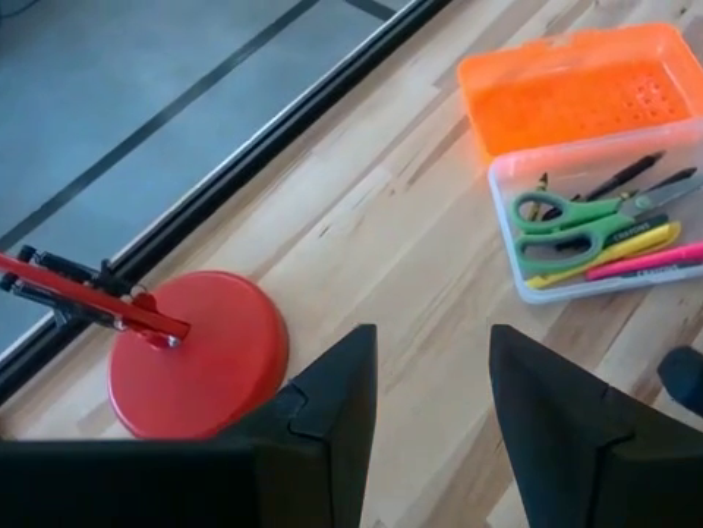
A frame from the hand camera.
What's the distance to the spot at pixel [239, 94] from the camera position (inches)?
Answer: 75.3
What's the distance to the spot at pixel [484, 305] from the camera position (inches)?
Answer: 15.1
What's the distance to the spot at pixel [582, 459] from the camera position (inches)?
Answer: 2.4
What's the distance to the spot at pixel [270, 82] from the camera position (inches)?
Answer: 75.0
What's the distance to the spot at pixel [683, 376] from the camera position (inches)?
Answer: 10.4
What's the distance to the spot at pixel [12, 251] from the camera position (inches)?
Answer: 70.3
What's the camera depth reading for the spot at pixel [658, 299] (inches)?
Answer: 13.9
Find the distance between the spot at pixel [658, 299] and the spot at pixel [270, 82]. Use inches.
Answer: 71.2
